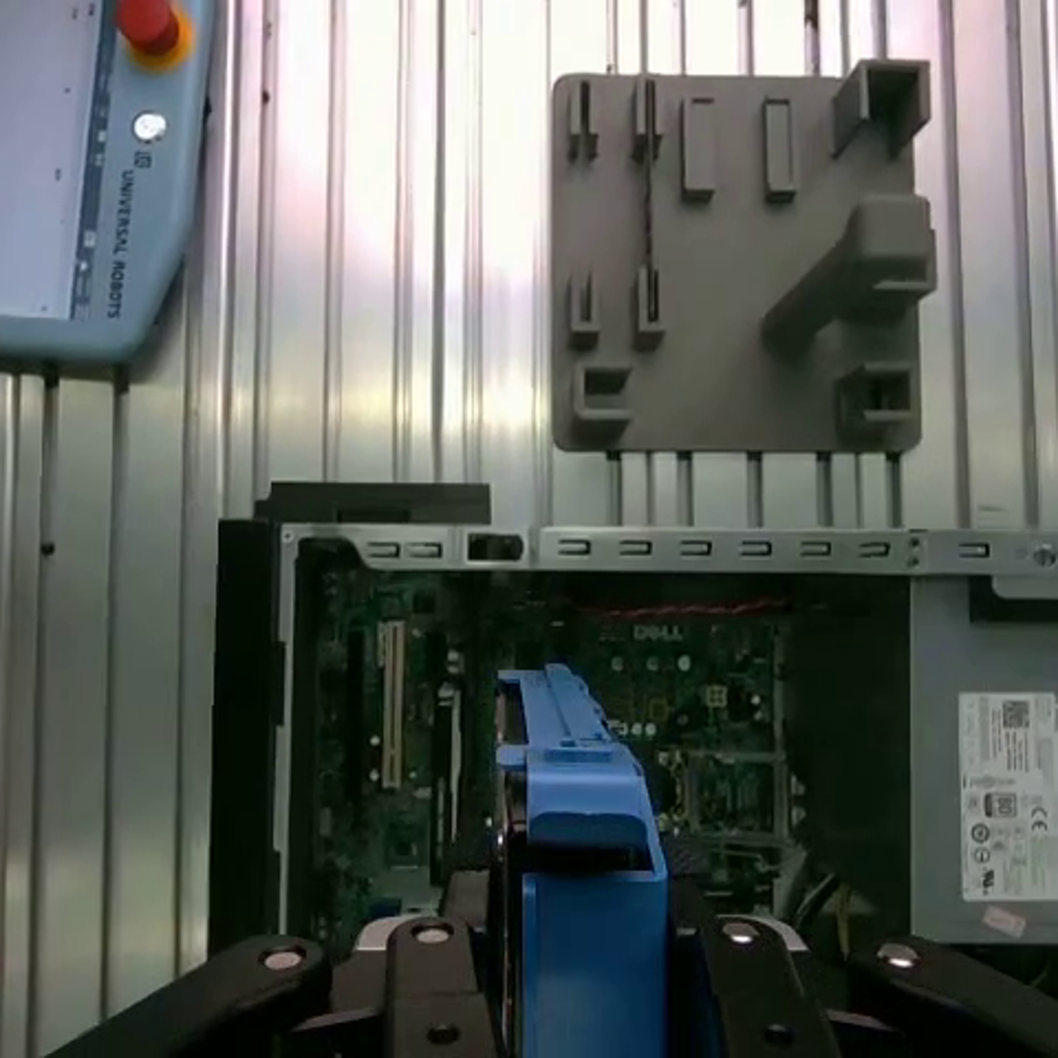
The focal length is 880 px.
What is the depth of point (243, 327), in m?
0.496
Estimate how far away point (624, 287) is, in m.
0.490
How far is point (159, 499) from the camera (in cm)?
49.0
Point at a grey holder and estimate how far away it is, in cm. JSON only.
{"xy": [746, 236], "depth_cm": 49.2}
